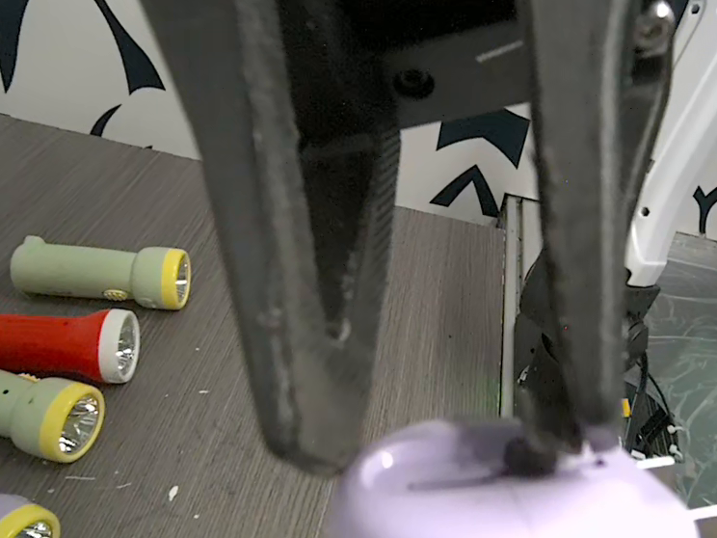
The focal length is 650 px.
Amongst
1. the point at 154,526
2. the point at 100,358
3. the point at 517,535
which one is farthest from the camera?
the point at 100,358

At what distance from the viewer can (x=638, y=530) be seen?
63 millimetres

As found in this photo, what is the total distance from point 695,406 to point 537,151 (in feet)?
1.838

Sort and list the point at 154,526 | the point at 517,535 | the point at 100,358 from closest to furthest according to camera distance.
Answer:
the point at 517,535, the point at 154,526, the point at 100,358

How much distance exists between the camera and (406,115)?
139mm

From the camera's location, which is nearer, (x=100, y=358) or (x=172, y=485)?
(x=172, y=485)

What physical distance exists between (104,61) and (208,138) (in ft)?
2.563

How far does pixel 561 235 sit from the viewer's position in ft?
0.211

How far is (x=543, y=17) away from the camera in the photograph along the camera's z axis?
0.217ft

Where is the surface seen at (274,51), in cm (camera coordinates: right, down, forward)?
(-1.0, -2.6, 8.7)

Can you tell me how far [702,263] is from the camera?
0.715 meters

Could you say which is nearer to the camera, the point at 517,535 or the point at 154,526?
the point at 517,535

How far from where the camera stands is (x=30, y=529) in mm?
376

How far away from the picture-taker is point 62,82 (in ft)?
2.681

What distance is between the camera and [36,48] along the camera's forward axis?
2.625 ft

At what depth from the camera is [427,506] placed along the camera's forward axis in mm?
65

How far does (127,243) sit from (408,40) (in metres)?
0.545

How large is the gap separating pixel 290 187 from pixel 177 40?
20 mm

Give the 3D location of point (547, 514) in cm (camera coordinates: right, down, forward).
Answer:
(2.0, 2.4, 6.3)

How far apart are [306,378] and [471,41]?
0.250 ft

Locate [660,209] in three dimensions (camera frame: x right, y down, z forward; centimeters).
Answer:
(19.4, -3.6, 38.6)

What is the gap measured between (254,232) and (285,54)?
0.087 feet
